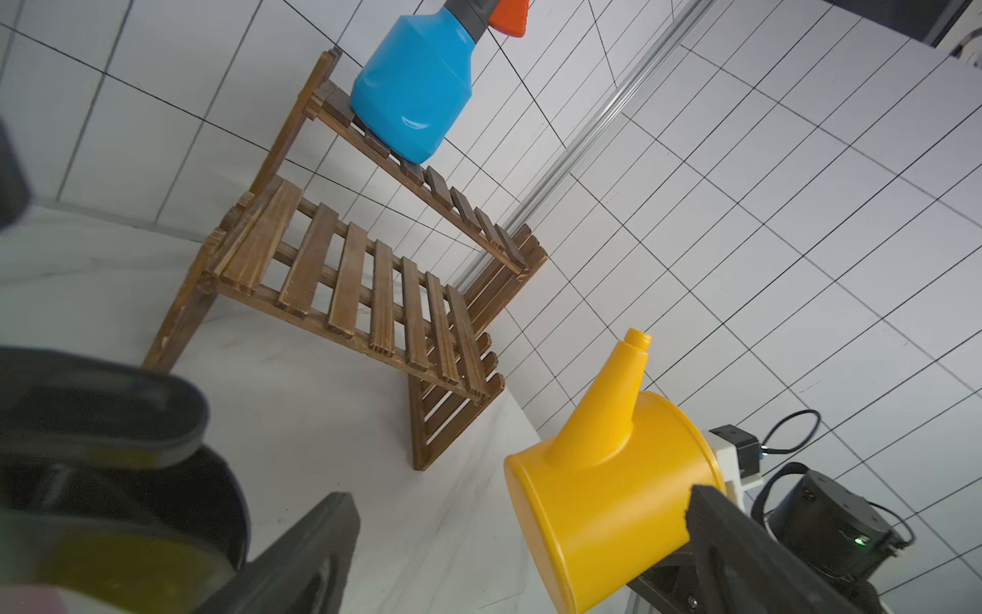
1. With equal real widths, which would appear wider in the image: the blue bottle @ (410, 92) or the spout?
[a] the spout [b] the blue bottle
[a]
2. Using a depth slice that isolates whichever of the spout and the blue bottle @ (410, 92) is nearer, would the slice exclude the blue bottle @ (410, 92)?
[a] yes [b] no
[a]
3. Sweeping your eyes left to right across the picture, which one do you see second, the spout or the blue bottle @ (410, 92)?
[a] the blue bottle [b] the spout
[b]
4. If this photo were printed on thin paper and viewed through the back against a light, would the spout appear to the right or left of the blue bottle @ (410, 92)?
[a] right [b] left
[b]
